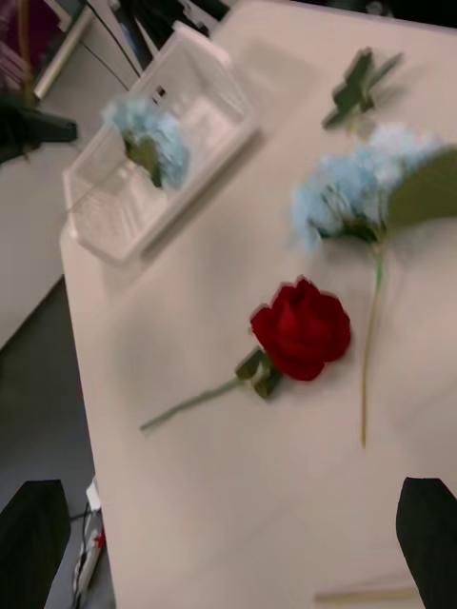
**What distance is the dark leaf located at (435, 188) from the camera at?**
30.5 cm

**How wide is the red flower located at (300, 330) from the gripper's point of view?**
8.6 cm

**For the log: distance between the red flower located at (300, 330) and the dark leaf located at (435, 188)?**
16.2 cm

